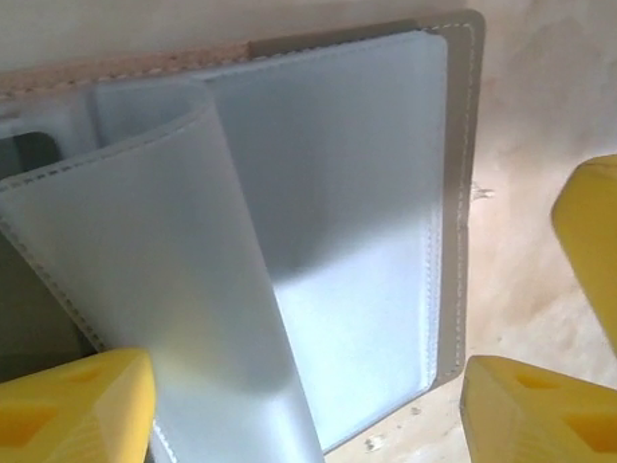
(1) Where's the curled translucent pocket leaf at (154, 263) relative to the claw, left or right?
a. right
b. left
Solution: b.
(2) depth of the curled translucent pocket leaf at (154, 263)
a. 0.087 metres
b. 0.011 metres
c. 0.022 metres
d. 0.044 metres
Solution: a.
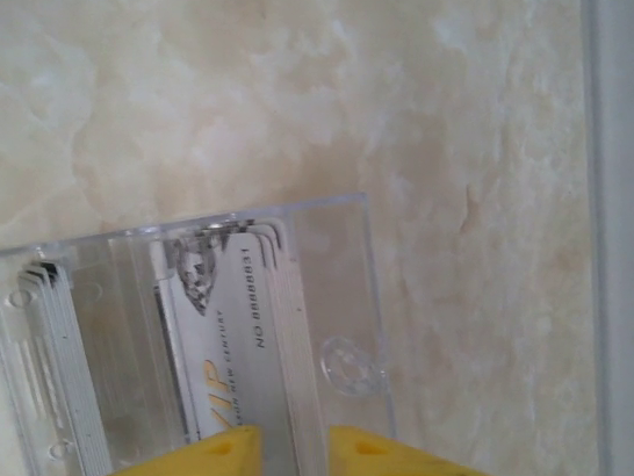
(3) Where's the metal frame rail at (629, 271) relative to the claw, left or right?
a. right
b. left
Solution: a.
(4) depth of the metal frame rail at (629, 271)
a. 0.326 metres
b. 0.931 metres
c. 0.551 metres
d. 0.193 metres
Solution: a.
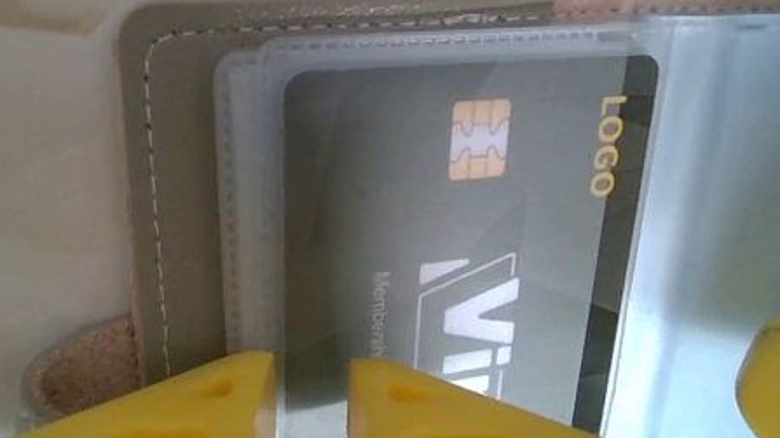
(5) Where's the dark grey credit card at (459, 220) relative to the claw, left or right?
a. left
b. right
Solution: b.
(6) depth of the dark grey credit card at (459, 220)
a. 0.100 metres
b. 0.195 metres
Solution: a.
